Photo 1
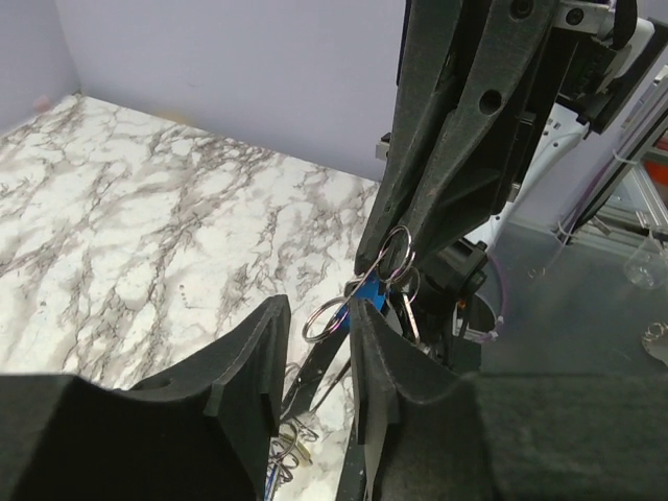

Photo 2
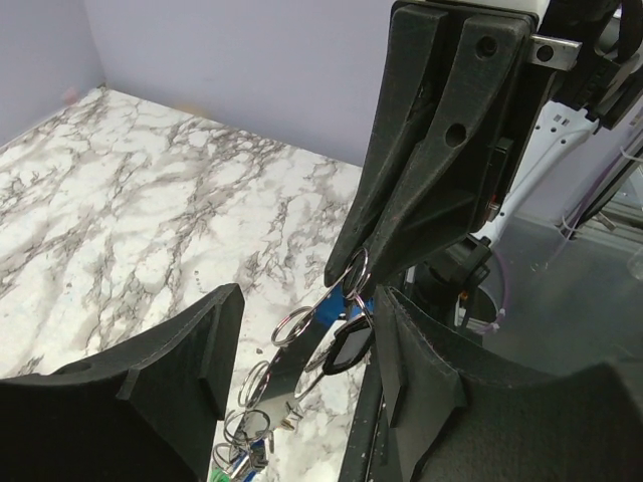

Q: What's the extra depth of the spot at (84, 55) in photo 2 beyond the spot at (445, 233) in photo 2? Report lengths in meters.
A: 0.606 metres
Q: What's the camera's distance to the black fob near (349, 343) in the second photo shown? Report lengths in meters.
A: 0.176 metres
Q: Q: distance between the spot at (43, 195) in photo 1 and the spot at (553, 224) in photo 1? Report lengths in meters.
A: 0.903 metres
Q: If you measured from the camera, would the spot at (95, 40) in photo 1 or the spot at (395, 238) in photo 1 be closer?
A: the spot at (395, 238) in photo 1
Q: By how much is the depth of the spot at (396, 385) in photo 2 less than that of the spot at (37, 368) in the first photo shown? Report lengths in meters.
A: 0.354 metres
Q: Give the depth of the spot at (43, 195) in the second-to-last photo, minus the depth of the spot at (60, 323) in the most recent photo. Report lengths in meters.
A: 0.140 metres
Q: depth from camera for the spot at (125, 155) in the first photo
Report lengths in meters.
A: 0.735 metres
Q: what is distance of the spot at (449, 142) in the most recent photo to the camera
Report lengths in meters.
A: 0.160 metres
